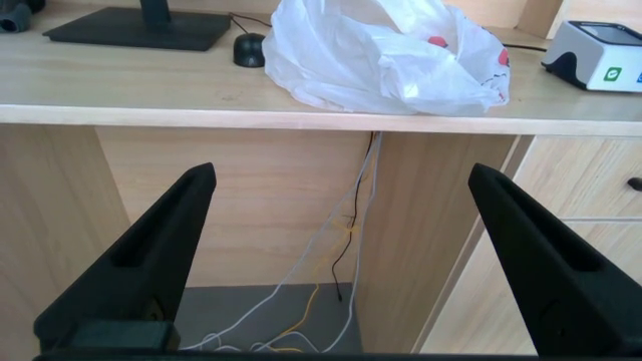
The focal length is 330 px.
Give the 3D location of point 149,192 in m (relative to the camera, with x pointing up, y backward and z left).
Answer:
(-0.010, -0.897, 0.457)

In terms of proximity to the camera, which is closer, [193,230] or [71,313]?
[71,313]

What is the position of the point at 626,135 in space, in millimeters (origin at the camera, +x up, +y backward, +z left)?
(64, -397, -375)

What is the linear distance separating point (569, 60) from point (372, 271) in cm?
65.3

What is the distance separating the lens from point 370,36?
0.978ft

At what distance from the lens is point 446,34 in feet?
1.449

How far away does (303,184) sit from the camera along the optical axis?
35.42 inches

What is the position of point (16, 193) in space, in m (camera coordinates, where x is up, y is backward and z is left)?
(-0.007, -0.587, 0.535)

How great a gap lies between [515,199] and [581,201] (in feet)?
1.570

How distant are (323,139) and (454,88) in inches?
21.08

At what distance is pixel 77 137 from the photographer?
72.7 cm

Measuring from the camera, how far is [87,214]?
2.526 ft

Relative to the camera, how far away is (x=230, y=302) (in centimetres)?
109.4

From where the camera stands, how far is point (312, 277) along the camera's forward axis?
113.8 centimetres

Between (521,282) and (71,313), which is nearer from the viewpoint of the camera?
(71,313)

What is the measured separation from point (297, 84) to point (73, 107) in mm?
216

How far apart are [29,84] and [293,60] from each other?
276mm

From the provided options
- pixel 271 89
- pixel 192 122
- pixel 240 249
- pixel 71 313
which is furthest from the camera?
pixel 240 249

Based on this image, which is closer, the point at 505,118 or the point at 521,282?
the point at 521,282

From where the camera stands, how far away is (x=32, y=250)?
0.623 metres

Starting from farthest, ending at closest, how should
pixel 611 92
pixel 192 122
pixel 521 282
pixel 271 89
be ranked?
pixel 611 92
pixel 271 89
pixel 192 122
pixel 521 282

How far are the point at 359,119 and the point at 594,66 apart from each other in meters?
0.325

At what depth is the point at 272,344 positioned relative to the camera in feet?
3.347
